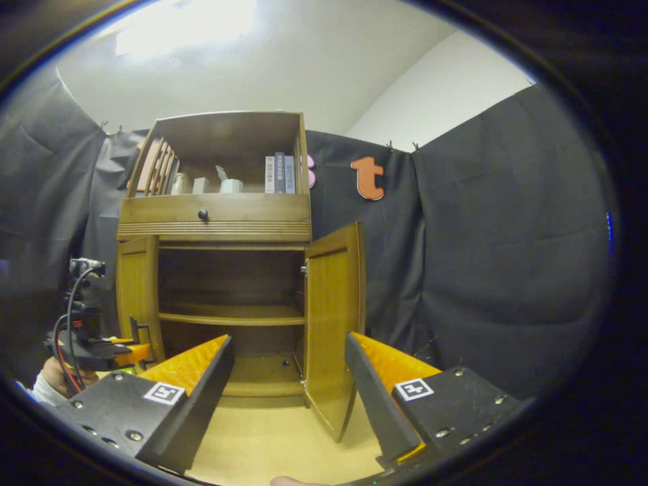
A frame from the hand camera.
camera depth of the surface at column 266, row 269: 89.5 centimetres.
sensor-to-surface at column 453, row 237 distance: 98.0 centimetres.
the surface at column 160, row 180 depth estimate: 69.0 centimetres.
the surface at column 179, row 105 distance from viewpoint: 159.9 centimetres.
the surface at column 455, row 283 depth (from camera): 91.8 centimetres.
